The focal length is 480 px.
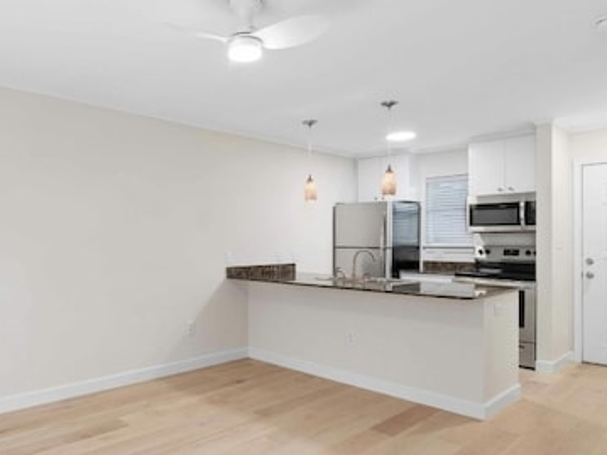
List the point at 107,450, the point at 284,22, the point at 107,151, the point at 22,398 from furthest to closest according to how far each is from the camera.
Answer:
the point at 107,151
the point at 22,398
the point at 107,450
the point at 284,22

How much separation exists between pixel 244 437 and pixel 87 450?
1.04m

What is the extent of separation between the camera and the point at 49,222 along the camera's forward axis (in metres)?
3.62

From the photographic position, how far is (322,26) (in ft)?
7.59

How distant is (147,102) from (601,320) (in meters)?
5.13

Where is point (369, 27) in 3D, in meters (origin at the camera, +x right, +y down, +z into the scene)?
(0.34, -1.11, 2.92)

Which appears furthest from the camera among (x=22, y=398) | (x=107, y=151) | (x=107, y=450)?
(x=107, y=151)

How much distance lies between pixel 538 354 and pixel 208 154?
3.89 meters

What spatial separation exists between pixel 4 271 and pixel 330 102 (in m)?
3.05

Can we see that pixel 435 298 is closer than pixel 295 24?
No

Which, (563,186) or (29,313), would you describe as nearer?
(29,313)

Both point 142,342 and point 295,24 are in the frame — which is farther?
point 142,342

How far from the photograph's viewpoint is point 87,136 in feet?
12.9

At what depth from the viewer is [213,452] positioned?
290 centimetres

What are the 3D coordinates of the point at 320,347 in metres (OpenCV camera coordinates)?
(0.13, 1.18, 4.74)

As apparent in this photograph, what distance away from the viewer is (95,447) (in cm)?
283

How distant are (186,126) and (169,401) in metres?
2.68

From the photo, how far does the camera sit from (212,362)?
16.1 ft

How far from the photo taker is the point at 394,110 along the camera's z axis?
4762mm

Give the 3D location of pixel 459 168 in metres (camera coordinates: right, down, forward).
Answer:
(1.85, -0.71, 6.57)

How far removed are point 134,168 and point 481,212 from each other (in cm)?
381

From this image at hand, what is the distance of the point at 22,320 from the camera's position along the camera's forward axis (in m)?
3.40

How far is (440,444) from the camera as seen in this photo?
130 inches
